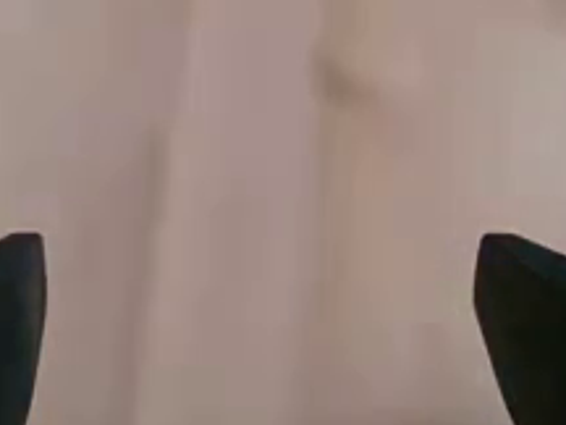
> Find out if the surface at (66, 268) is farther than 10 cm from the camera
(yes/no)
yes
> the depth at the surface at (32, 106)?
around 18.6 cm
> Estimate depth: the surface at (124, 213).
around 19.6 cm
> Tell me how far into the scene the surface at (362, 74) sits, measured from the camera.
around 25.2 cm
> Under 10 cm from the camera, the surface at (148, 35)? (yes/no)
no
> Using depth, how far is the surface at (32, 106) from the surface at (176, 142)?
around 3.8 cm
